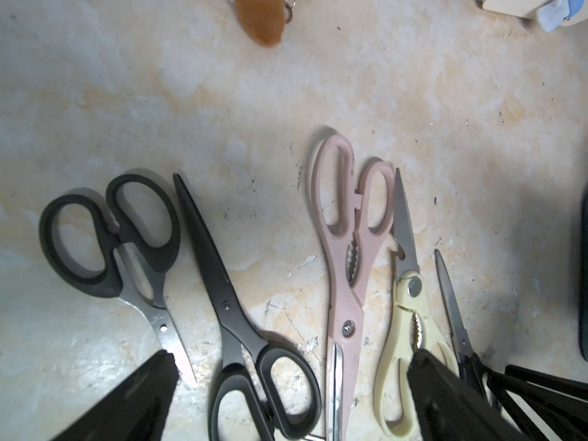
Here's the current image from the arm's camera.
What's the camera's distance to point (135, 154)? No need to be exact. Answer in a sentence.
The distance between the lens and point (135, 154) is 5 inches.
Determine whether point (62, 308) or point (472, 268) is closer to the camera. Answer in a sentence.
Of the two, point (62, 308) and point (472, 268), the one nearest the camera is point (62, 308).
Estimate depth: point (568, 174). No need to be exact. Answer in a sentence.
Point (568, 174) lies at roughly 11 inches from the camera.
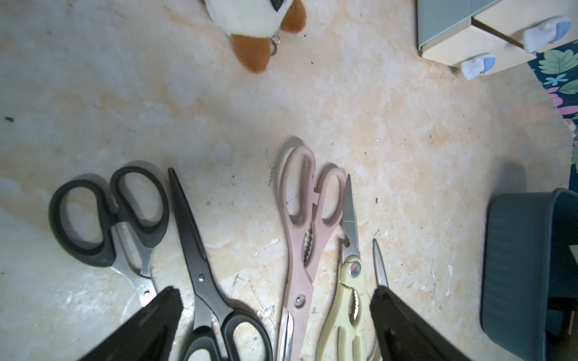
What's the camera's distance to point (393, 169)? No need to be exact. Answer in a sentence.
The distance between the lens and point (393, 169) is 9 inches.
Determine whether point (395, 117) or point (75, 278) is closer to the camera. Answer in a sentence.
Of the two, point (395, 117) and point (75, 278), the one nearest the camera is point (75, 278).
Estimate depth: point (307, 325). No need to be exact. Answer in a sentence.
Point (307, 325) lies at roughly 7 inches from the camera.
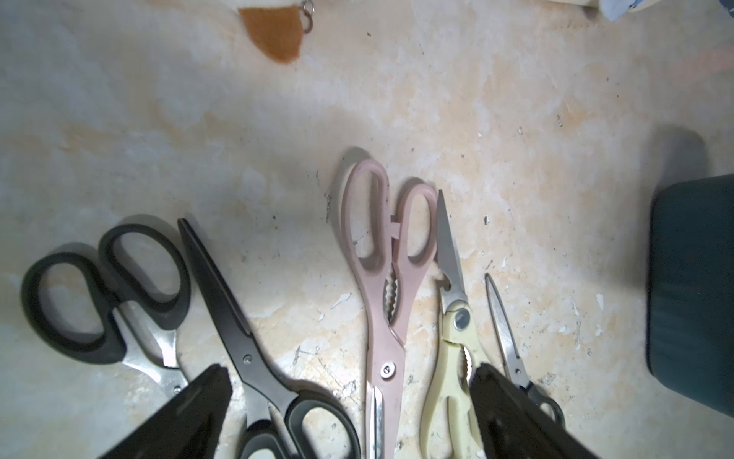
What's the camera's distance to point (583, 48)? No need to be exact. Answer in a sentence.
The distance between the lens and point (583, 48) is 10 inches.
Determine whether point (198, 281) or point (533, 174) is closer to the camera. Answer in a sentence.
Of the two, point (198, 281) and point (533, 174), the one nearest the camera is point (198, 281).
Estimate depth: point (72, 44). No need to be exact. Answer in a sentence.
Point (72, 44) lies at roughly 4 inches from the camera.
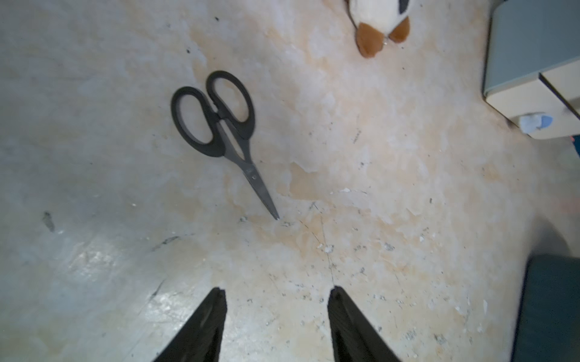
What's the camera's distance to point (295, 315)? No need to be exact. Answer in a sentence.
The distance between the lens and point (295, 315) is 7 inches.
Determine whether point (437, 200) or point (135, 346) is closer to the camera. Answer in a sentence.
Of the two, point (437, 200) and point (135, 346), the one nearest the camera is point (135, 346).
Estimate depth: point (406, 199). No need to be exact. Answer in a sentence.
Point (406, 199) lies at roughly 9 inches from the camera.
